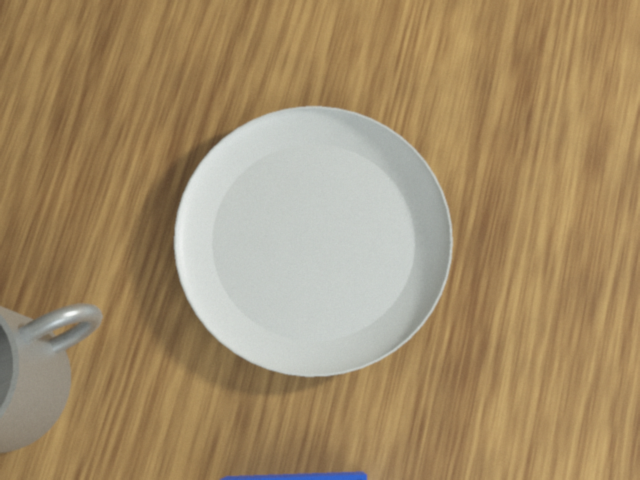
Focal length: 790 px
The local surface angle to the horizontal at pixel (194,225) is 21 deg.
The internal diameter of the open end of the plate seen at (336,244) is 0.169 meters.
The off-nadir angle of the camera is 14 deg.
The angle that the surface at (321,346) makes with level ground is 15 deg.
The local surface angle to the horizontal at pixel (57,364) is 90 deg.
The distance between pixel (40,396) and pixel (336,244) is 0.194 meters.
